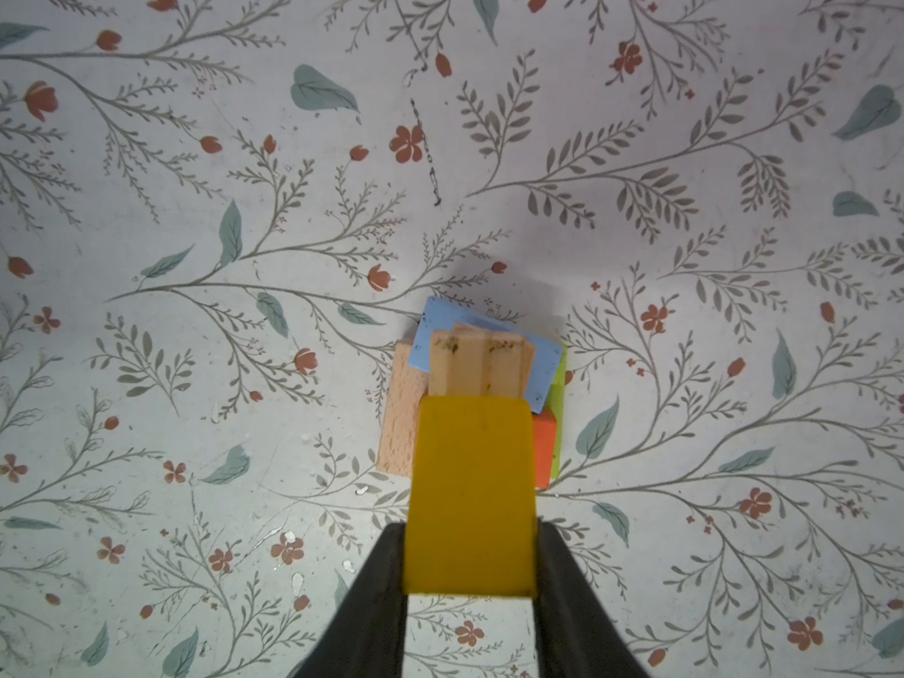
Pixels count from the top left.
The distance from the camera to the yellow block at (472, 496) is 8.8 cm.
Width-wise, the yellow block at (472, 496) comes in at 2.8 cm.
